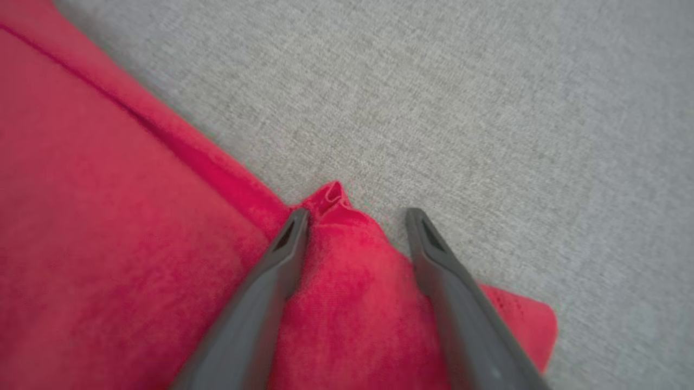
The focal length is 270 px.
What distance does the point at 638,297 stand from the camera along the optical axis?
9.9cm

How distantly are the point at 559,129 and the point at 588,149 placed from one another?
0.015m

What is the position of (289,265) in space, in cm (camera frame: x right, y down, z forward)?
(-1.8, 2.2, 8.3)

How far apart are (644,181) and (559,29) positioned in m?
0.079

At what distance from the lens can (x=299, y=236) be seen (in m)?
0.091

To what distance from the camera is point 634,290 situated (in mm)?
99

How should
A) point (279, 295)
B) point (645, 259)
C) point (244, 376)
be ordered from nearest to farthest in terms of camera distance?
point (244, 376) < point (279, 295) < point (645, 259)

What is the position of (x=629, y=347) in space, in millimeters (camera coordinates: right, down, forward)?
(107, 58, 95)

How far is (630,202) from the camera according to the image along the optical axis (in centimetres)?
10.7

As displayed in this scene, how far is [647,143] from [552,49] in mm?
59

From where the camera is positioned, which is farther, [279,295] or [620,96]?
[620,96]

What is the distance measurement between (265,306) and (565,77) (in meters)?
0.154

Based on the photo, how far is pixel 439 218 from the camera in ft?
0.330

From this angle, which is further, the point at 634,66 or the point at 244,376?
the point at 634,66

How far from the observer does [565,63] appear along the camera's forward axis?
0.119 meters

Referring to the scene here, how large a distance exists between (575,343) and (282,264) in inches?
4.07

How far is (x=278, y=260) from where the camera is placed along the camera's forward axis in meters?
0.081

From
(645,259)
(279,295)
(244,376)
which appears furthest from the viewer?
(645,259)

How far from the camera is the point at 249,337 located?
0.063 meters

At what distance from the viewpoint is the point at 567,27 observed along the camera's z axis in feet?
0.401

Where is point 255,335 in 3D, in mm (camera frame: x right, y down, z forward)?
(-22, 34, 64)

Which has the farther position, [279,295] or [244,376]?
[279,295]

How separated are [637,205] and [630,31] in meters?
0.088
